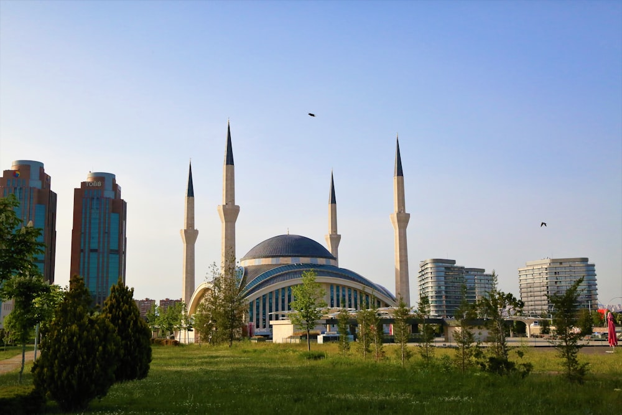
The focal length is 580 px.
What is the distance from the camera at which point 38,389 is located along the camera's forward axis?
14109mm

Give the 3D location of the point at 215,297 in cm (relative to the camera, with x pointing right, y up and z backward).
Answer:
(-929, -878, -5641)

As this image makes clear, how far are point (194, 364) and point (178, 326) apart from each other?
161 feet

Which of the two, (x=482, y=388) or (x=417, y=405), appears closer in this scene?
(x=417, y=405)

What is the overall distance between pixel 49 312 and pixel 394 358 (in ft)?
52.9

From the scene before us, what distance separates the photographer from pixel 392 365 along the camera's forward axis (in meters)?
24.7

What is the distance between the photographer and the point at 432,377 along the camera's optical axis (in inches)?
786

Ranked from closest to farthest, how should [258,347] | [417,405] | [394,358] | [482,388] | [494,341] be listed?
[417,405]
[482,388]
[494,341]
[394,358]
[258,347]

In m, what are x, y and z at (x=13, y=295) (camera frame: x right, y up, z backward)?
(-10.81, -3.18, -21.05)

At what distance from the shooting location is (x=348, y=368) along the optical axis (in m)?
24.5

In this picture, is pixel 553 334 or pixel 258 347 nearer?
pixel 553 334

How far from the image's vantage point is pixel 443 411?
13375 mm

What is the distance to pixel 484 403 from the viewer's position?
14383mm

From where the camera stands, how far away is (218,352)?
43.0m

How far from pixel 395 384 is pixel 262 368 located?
9.06 metres

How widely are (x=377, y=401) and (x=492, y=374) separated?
635cm

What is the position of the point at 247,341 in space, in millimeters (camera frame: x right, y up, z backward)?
(-6403, -13626, -58781)

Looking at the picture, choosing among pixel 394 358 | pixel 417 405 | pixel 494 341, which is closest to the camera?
pixel 417 405

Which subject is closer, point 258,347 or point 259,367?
point 259,367

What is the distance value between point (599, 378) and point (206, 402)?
12.8 meters

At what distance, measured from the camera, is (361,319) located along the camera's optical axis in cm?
3391

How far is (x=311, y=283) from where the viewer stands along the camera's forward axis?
2035 inches

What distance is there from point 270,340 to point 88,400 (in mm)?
57275
